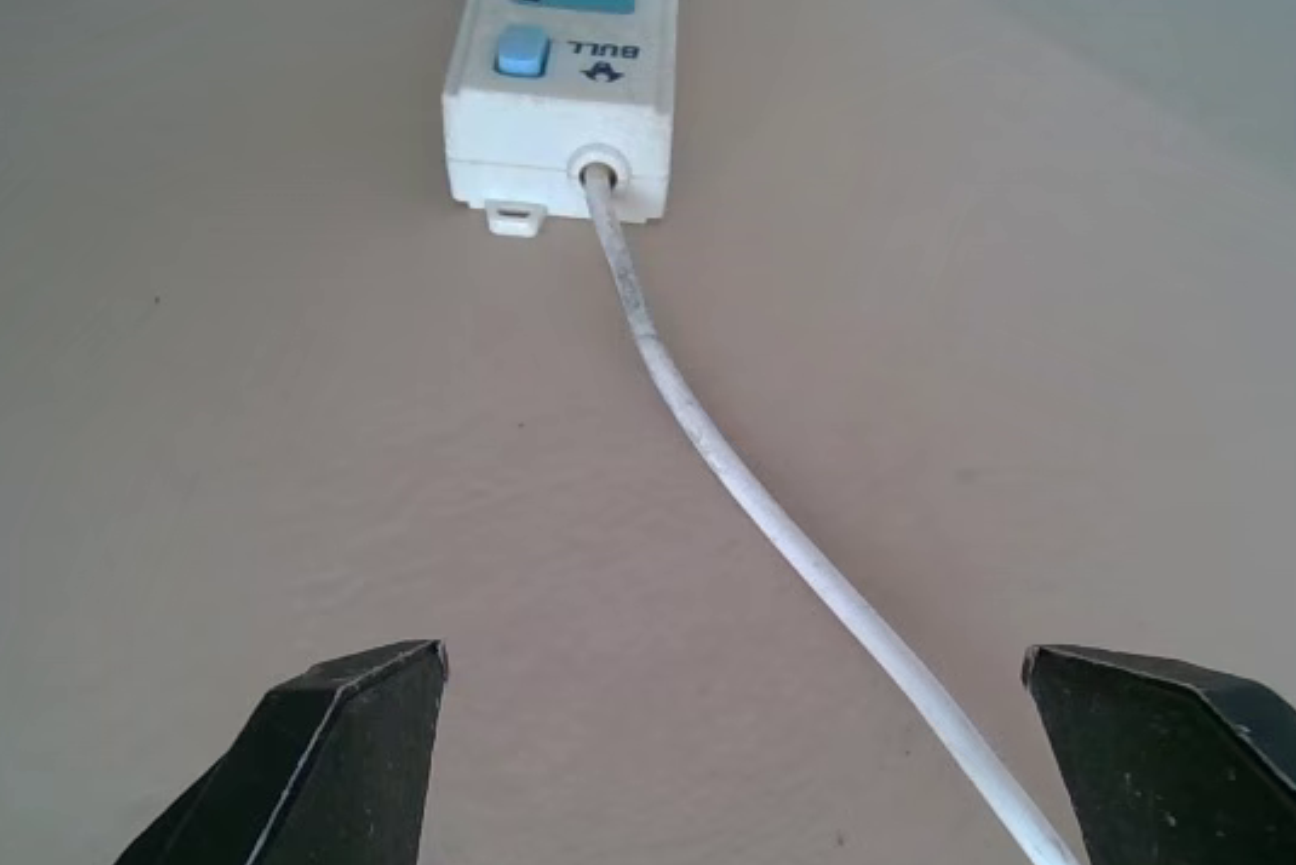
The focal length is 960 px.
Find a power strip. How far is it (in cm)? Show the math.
Position in the image: (558, 90)
Opposite edges: (444, 116), (672, 116)
Span in pixels = 672 − 444 = 228 px
True span ≈ 5.8 cm
Depth = focal length × true span / span in pixels = 960 × 5.8 / 228 = 24.4 cm
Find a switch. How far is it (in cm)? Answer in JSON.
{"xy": [524, 44], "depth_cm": 24.6}
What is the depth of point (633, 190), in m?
0.26
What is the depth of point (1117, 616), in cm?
22.5
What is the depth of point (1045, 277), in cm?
29.0
